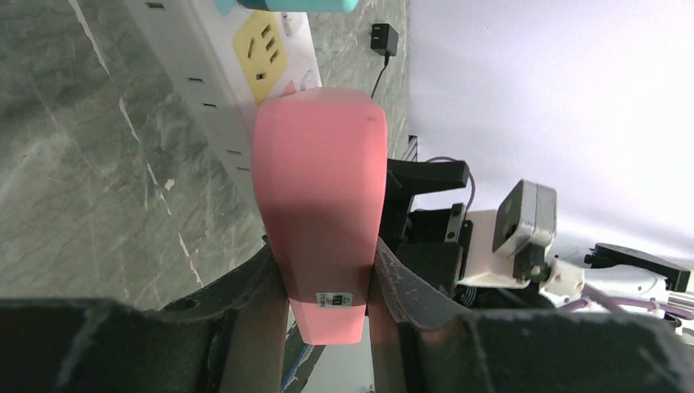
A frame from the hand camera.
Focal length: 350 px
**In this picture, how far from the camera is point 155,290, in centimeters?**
24.5 centimeters

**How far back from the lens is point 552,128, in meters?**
0.714 meters

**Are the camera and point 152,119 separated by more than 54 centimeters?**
no

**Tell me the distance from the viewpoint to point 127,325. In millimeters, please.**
40 millimeters

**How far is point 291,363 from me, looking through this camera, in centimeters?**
44.9 centimeters

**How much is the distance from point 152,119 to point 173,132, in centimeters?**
1.7 centimeters

